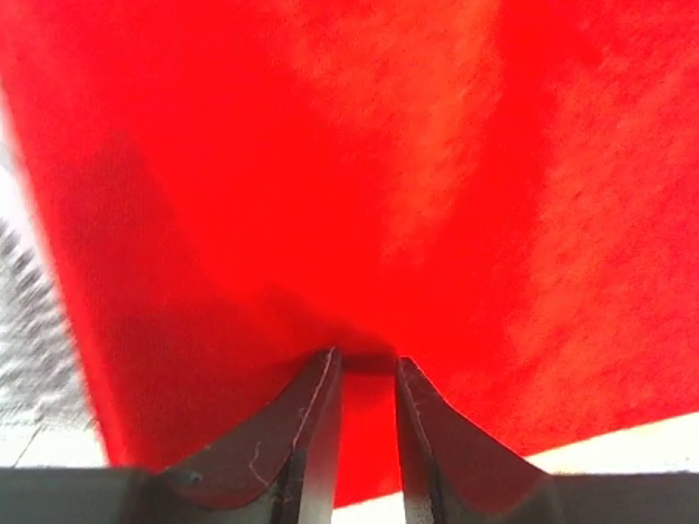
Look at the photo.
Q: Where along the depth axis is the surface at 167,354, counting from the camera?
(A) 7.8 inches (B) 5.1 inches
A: (B) 5.1 inches
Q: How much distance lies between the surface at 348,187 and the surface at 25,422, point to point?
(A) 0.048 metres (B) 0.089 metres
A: (B) 0.089 metres
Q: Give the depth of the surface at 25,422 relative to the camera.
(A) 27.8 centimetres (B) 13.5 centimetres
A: (B) 13.5 centimetres
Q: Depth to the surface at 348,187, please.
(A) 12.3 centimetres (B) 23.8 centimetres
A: (A) 12.3 centimetres
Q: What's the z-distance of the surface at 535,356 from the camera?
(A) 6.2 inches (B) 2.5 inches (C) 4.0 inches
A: (A) 6.2 inches
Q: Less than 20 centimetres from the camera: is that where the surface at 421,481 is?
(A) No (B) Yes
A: (B) Yes
